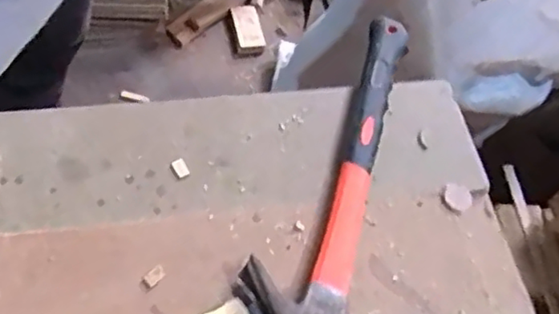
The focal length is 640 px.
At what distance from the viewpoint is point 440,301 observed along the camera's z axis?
43.2cm

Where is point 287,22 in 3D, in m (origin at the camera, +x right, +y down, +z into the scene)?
(0.015, -0.325, 1.561)

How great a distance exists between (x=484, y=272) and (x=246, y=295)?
6.41 inches

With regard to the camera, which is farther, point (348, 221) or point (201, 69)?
point (201, 69)

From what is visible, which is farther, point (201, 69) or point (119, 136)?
point (201, 69)

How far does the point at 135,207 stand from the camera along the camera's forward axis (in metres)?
0.423

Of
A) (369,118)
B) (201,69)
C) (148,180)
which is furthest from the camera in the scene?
(201,69)

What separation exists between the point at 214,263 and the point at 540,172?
1006 mm

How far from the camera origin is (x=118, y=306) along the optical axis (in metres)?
0.387

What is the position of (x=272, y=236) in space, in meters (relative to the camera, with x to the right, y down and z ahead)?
(-0.006, 0.053, 0.435)

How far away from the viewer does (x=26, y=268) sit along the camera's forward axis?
387mm

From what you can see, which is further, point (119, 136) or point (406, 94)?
point (406, 94)

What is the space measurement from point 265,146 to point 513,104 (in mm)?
660

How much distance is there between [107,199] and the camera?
0.421 m

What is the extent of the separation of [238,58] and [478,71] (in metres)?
0.678

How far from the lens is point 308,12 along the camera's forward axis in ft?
5.448

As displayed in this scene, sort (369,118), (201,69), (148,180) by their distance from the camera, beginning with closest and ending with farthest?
(148,180)
(369,118)
(201,69)

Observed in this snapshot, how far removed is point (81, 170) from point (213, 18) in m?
1.185

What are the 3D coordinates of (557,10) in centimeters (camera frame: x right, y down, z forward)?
(34.0, -18.3, 86.3)

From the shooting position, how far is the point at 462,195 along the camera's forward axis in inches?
18.92

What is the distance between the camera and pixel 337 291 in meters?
0.401

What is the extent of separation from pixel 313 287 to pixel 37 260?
0.570ft

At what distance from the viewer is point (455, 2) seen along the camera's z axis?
0.927 m
